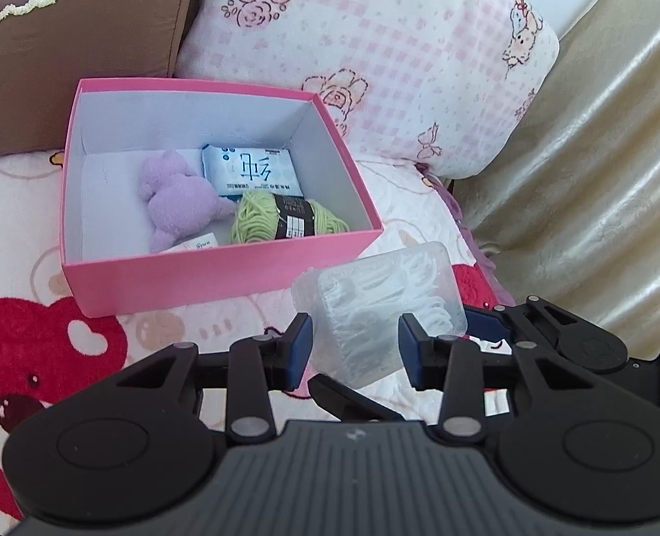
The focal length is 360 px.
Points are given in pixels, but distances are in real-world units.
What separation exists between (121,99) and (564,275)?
2.816ft

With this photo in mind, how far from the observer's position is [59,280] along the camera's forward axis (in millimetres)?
275

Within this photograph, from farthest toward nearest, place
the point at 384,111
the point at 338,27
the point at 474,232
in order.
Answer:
1. the point at 474,232
2. the point at 384,111
3. the point at 338,27

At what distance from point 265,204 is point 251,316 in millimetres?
113

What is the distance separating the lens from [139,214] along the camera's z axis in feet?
1.132

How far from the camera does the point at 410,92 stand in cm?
48.4

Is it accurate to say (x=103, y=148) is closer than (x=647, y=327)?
Yes

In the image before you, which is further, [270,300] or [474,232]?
[474,232]

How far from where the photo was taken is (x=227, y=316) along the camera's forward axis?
1.146 ft

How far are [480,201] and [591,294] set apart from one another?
38.0 centimetres

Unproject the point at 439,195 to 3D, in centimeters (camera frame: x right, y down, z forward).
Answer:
(19.3, -12.6, 60.6)

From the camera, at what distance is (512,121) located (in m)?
0.617

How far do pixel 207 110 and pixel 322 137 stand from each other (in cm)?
14.1

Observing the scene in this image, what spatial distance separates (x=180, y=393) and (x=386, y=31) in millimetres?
463

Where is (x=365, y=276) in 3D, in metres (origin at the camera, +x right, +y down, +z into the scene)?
(0.016, 0.004, 0.168)

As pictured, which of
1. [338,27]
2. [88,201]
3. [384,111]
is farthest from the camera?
[384,111]

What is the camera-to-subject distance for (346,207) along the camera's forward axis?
1.278ft

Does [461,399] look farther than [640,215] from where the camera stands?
No

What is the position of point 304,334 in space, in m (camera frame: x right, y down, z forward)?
(-0.009, 0.024, 0.128)

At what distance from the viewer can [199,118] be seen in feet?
1.228

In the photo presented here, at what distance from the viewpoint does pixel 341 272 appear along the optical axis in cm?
16.3

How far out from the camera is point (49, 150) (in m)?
0.315

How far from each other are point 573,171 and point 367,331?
0.809 m
